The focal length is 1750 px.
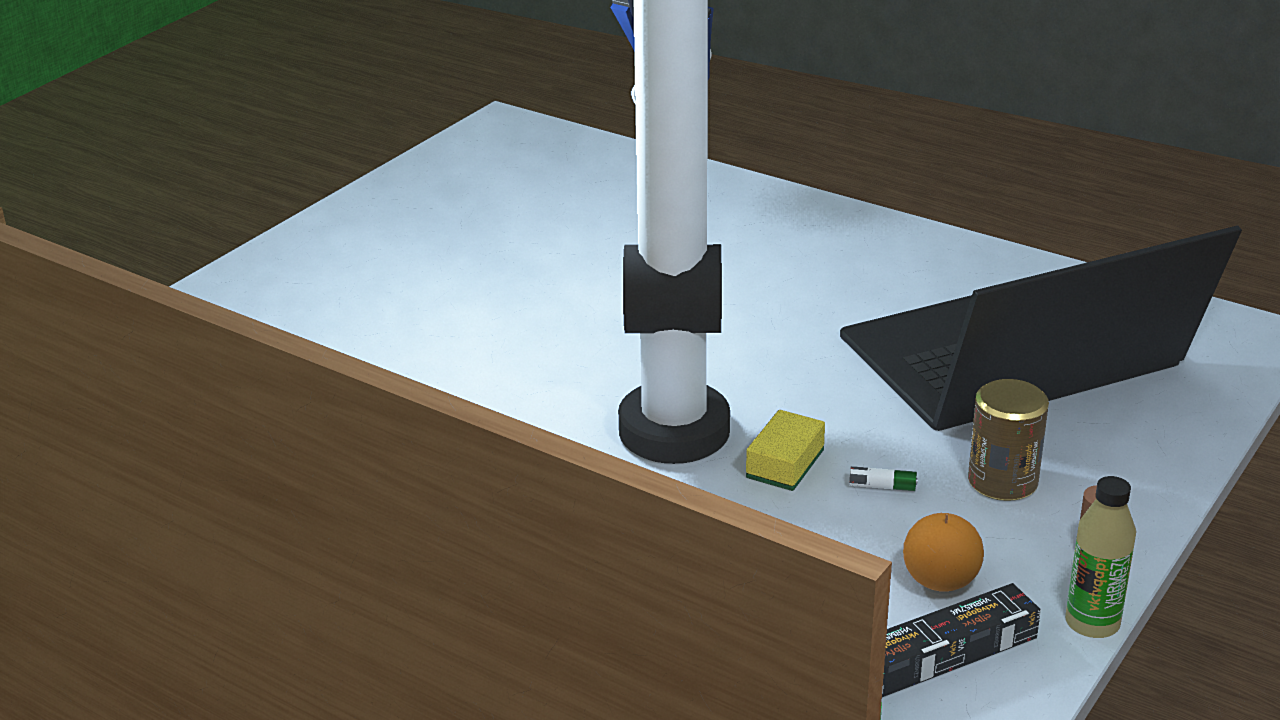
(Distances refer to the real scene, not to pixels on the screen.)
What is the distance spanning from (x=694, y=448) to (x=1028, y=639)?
0.427 meters

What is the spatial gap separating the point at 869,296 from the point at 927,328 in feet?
0.378

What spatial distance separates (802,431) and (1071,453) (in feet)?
0.976

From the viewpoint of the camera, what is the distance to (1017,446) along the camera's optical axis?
1.794 metres

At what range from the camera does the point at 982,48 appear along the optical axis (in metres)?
4.663

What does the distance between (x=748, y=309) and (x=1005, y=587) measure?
62.4cm

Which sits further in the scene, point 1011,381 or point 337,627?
point 1011,381

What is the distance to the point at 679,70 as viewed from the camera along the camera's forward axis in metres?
1.716

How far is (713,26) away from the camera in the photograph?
5.052m

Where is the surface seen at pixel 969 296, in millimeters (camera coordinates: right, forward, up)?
(409, 2170, 79)

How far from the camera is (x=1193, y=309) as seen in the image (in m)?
1.974

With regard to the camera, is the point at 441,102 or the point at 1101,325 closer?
the point at 1101,325

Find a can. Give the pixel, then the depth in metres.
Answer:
[1007,439], 1.790 metres

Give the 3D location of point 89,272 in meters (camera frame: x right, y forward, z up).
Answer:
(-0.409, 1.300, 0.065)

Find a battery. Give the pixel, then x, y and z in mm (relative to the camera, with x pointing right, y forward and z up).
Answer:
(883,478), at (257, 1845, -125)

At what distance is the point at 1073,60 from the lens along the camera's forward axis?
4.551 meters

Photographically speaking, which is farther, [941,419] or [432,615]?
[941,419]

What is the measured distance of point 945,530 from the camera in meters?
1.682

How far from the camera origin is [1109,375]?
2004mm
